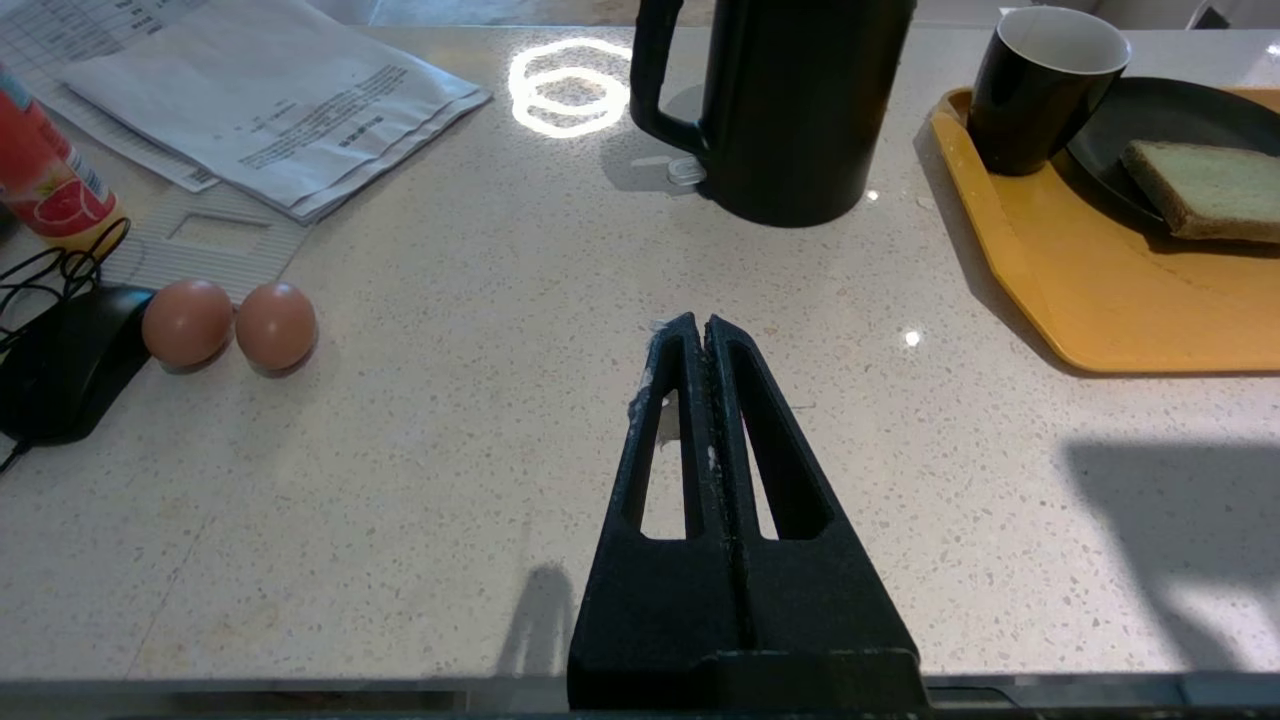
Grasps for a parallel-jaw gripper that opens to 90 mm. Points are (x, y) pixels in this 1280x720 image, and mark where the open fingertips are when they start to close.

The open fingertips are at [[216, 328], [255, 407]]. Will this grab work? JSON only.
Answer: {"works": false, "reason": "slips"}

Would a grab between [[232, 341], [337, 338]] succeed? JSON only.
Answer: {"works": true}

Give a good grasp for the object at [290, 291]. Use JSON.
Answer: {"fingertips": [[247, 384], [322, 298]]}

